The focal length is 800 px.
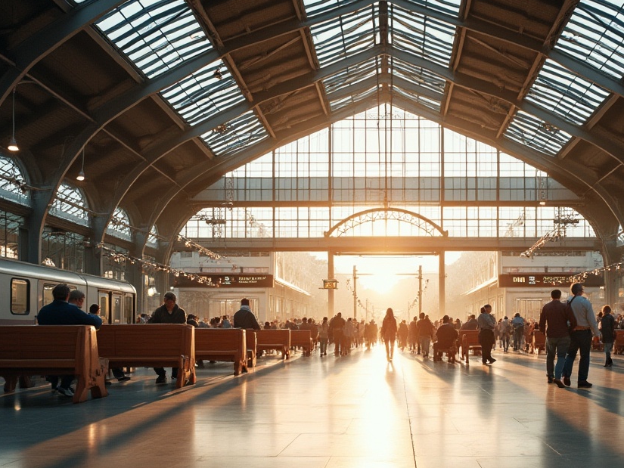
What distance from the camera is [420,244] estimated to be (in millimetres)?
44908

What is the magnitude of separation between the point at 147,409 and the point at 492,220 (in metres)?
38.2

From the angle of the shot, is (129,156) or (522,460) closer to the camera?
(522,460)

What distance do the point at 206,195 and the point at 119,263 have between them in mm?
6901

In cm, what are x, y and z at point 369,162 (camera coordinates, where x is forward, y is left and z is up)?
(4564, -329, 405)

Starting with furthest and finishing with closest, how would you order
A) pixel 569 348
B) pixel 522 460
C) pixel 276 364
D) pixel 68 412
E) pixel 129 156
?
1. pixel 129 156
2. pixel 276 364
3. pixel 569 348
4. pixel 68 412
5. pixel 522 460

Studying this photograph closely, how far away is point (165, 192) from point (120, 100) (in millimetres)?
13898

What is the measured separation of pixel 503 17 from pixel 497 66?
5.11 m

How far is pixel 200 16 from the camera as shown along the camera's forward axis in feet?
81.1

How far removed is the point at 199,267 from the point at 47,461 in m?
46.6

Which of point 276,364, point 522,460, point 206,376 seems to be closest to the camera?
point 522,460

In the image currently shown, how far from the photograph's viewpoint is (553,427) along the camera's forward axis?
6667 millimetres

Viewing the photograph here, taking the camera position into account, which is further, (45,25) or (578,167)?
(578,167)

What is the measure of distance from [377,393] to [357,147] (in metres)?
35.7

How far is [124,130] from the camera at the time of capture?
3305 centimetres

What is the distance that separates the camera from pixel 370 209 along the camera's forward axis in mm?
44720

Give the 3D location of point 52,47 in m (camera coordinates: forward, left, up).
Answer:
(21.72, 6.73, 4.87)

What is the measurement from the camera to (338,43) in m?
32.6

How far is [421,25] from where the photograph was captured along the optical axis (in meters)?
30.9

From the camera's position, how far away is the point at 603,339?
59.6 ft

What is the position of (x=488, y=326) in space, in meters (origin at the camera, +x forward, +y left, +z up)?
(18.37, -4.13, -2.17)

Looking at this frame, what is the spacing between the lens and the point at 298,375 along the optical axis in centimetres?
1513
